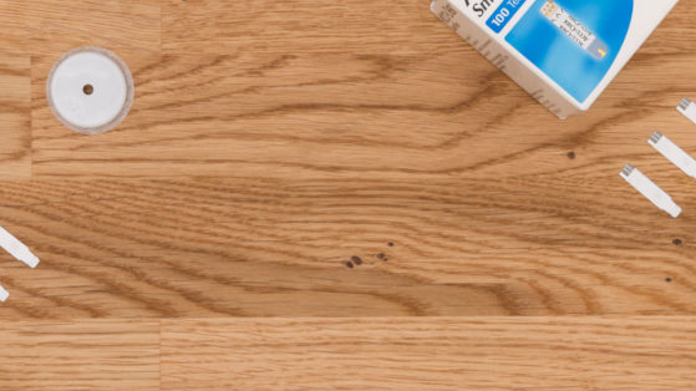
> Tell me how wide the white round disc at (90,89) is. [millimeters] A rough figure will do. Format: JSON
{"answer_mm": 33}
> Please report the distance between the lens and the white round disc at (90,89). [millimeters] A rough figure will do. Format: JSON
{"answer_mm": 404}
